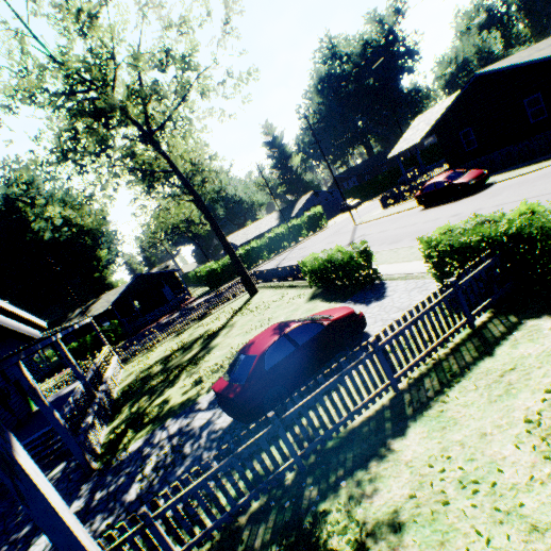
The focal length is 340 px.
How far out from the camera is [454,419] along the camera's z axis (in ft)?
18.3

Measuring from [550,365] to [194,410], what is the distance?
9779mm

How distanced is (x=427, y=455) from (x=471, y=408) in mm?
1185

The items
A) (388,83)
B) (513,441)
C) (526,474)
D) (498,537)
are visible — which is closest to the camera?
(498,537)

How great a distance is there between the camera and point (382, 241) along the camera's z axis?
21552 millimetres

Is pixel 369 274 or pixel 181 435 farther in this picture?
pixel 369 274

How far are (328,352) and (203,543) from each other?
16.9 ft

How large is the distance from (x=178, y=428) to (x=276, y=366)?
14.8 ft

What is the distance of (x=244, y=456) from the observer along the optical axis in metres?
5.86

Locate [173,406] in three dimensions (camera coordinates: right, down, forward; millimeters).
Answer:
(-3800, 4943, 12513)

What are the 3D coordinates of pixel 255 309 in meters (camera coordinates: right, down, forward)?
(-1.24, 2.17, 21.48)

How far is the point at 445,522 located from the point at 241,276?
2303 centimetres

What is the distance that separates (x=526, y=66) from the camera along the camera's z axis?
73.5 feet

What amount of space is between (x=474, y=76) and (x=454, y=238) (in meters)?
22.1

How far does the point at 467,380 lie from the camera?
6318 millimetres

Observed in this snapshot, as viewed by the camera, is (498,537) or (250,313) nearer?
(498,537)

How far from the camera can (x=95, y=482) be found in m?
9.86

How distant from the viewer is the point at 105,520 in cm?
774

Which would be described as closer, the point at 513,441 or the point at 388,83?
the point at 513,441

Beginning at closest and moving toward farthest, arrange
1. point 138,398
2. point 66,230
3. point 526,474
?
point 526,474 < point 138,398 < point 66,230

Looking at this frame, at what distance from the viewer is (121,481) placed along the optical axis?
360 inches

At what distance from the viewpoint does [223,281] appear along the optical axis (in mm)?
45696

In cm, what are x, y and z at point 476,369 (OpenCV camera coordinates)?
(388, 183, 648)
